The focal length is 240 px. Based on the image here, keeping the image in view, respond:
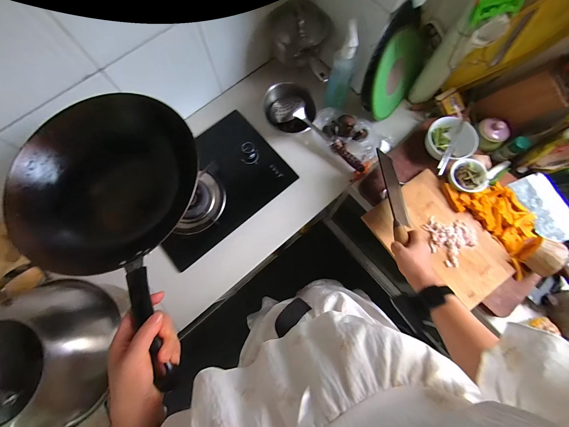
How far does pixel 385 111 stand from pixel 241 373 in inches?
30.62

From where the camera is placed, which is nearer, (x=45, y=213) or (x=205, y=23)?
(x=45, y=213)

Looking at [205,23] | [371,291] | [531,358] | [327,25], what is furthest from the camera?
[371,291]

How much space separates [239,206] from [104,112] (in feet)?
1.40

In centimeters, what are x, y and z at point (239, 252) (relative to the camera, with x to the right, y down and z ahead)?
(-13.8, 11.8, 73.7)

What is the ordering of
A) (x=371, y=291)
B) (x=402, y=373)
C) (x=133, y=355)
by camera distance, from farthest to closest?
(x=371, y=291) → (x=133, y=355) → (x=402, y=373)

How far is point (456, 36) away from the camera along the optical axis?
585mm

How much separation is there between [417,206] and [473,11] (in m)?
0.43

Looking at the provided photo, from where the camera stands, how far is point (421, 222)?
2.144ft

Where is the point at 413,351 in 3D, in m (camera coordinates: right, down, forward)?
(0.126, 0.135, 0.236)

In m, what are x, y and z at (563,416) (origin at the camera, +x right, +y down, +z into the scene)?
(0.161, 0.117, 0.139)

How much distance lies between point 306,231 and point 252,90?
0.83m

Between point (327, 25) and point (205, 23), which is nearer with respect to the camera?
point (205, 23)

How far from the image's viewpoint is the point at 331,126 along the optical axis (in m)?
0.74

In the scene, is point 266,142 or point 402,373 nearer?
point 402,373

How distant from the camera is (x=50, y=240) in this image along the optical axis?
39.2 centimetres

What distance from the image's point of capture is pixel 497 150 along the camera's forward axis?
0.70m

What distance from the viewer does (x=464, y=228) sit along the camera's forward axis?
2.089 feet

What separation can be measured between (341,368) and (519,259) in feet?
2.18

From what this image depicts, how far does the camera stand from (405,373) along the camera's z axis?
21.7 cm

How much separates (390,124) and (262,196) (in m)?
0.47

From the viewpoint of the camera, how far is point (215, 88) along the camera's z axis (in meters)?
0.77

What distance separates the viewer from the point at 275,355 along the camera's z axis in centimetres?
28.2
